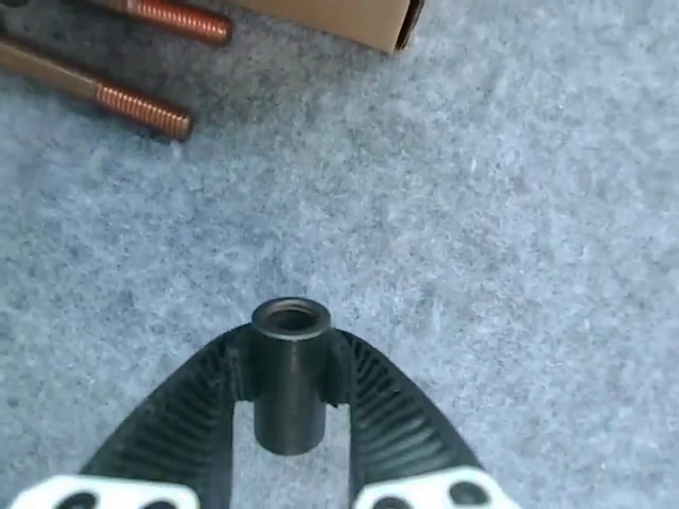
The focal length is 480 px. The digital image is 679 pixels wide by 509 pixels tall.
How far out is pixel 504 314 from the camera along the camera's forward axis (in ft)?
0.515

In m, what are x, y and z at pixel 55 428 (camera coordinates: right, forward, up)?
(-0.088, 0.151, -0.057)

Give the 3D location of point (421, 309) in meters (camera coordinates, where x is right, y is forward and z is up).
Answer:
(0.028, 0.156, -0.019)

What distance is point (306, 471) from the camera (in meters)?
0.155

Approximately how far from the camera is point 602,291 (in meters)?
0.158

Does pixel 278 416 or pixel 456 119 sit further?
pixel 456 119

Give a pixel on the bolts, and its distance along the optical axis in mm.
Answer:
(106, 91), 146 mm

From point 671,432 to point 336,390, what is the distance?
0.123 meters

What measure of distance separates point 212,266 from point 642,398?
147 mm

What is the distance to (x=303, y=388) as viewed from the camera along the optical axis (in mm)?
114

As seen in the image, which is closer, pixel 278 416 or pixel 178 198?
pixel 278 416

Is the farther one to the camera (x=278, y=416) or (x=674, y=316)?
(x=674, y=316)

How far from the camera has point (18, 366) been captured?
0.151 metres

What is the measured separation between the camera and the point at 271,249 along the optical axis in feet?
0.506

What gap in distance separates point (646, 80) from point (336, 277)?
12.2 cm

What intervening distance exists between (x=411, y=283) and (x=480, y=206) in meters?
0.034

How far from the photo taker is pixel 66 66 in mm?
146

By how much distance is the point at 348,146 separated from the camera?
0.156m
